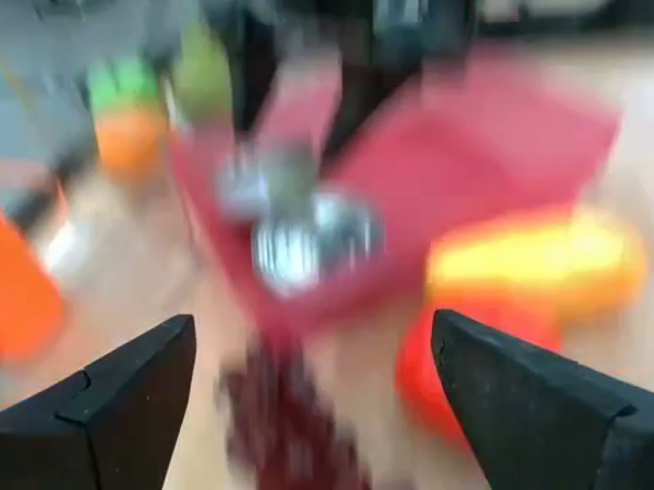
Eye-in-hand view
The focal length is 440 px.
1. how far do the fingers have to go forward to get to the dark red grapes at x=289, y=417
3 in
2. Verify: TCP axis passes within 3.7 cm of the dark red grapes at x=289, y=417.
nope
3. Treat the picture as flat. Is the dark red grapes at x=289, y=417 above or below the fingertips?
below
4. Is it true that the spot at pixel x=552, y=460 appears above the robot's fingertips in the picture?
nope
